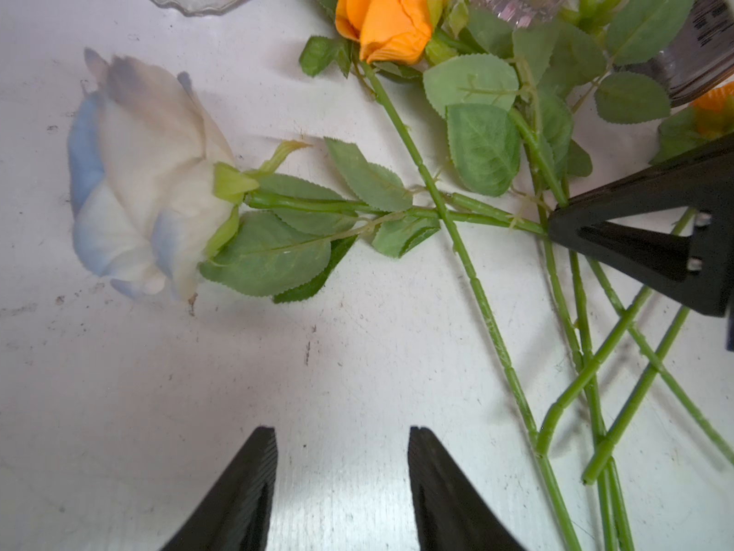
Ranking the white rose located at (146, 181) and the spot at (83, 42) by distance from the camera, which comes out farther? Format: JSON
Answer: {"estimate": "spot at (83, 42)"}
